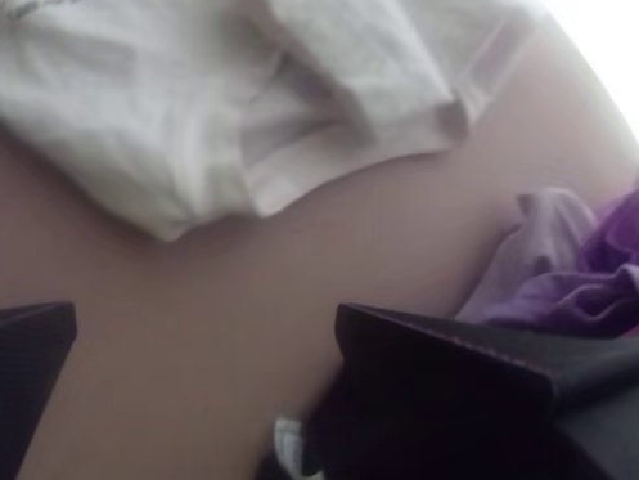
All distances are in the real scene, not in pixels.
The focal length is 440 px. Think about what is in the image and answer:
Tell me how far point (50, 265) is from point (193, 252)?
83mm

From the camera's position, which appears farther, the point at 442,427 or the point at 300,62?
the point at 300,62

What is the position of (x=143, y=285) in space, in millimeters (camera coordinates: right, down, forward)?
(-95, 26, 228)

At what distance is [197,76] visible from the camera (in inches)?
9.51

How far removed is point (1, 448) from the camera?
58mm

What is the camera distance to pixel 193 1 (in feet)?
0.811

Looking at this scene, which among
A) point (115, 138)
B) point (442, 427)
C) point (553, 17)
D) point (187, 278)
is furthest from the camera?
point (553, 17)

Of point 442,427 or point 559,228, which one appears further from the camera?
point 559,228

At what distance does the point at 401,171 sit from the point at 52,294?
8.71 inches

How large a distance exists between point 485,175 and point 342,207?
0.358 ft

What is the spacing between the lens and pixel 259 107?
0.252 meters

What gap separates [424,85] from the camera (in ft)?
0.793

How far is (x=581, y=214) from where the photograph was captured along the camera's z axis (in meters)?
0.250

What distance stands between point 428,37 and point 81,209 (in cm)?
24.0

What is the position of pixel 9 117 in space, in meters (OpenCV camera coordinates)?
(-0.168, -0.067, 0.193)

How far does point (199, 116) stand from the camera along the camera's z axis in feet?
0.721

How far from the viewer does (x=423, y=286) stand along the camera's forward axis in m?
0.271
